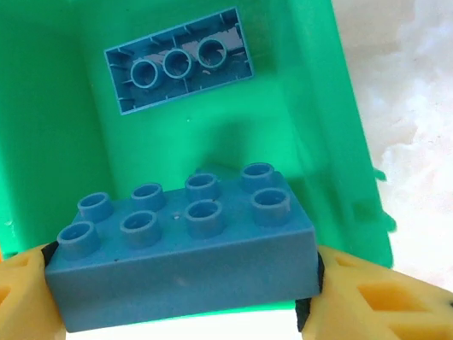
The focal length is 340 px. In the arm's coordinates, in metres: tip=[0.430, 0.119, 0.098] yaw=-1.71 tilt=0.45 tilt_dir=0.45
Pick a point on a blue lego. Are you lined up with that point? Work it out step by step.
Blue lego: at (182, 260)
Spot straight below the gripper: (184, 266)
Offset right in the picture ~ 0.005 m
Offset up in the picture ~ 0.012 m
Picture right, in the arm's axes = (cos(yaw), sin(yaw)) = (cos(-1.71), sin(-1.71)) = (-0.139, -0.990)
Picture up, in the arm's axes = (-sin(yaw), cos(yaw)) = (0.990, -0.139)
Move = offset right * picture right + offset up * picture up = 0.005 * (-0.139, -0.990) + 0.012 * (0.990, -0.139) = (0.011, -0.007) m
Target = tip + move = (0.430, 0.119) + (0.011, -0.007) = (0.441, 0.112) m
Distance to move = sqrt(0.011**2 + (-0.007)**2) = 0.013 m
Lined up (within 0.02 m)? 0.013 < 0.02, so yes
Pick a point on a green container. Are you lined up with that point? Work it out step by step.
Green container: at (19, 102)
Spot straight below the gripper: (184, 266)
Offset right in the picture ~ -0.069 m
Offset up in the picture ~ 0.047 m
Picture right, in the arm's axes = (cos(yaw), sin(yaw)) = (cos(-1.71), sin(-1.71)) = (-0.139, -0.990)
Picture up, in the arm's axes = (-sin(yaw), cos(yaw)) = (0.990, -0.139)
Move = offset right * picture right + offset up * picture up = -0.069 * (-0.139, -0.990) + 0.047 * (0.990, -0.139) = (0.056, 0.062) m
Target = tip + move = (0.430, 0.119) + (0.056, 0.062) = (0.486, 0.181) m
Distance to move = sqrt(0.056**2 + 0.062**2) = 0.084 m
Lined up (within 0.02 m)? 0.084 >= 0.02, so no
